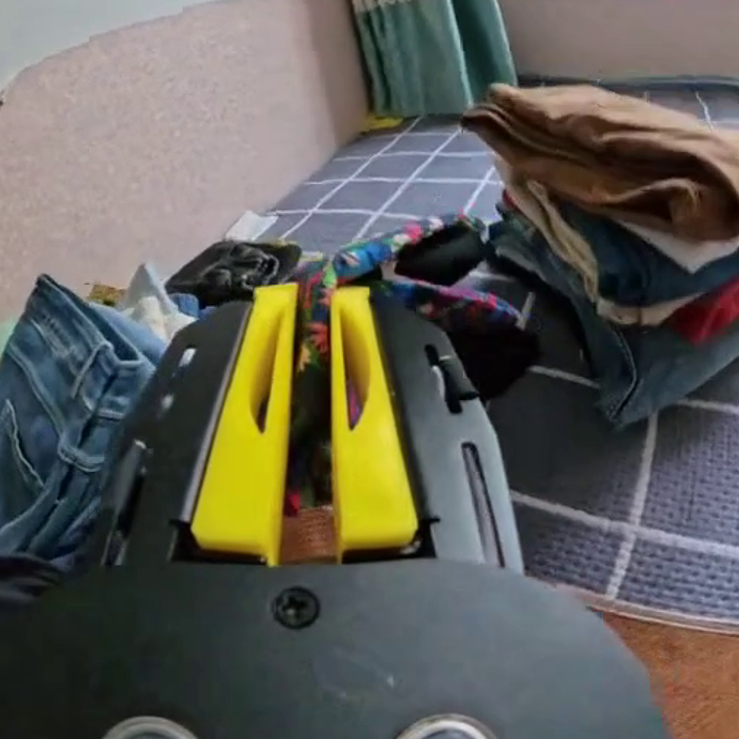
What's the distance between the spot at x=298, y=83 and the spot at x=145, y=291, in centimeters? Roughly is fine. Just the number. 98
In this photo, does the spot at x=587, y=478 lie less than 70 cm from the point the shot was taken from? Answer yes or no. yes
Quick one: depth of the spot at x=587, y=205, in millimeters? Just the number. 358
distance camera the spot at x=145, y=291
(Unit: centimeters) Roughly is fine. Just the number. 40
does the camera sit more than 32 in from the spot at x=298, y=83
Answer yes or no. yes
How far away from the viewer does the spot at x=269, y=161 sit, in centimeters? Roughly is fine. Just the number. 103
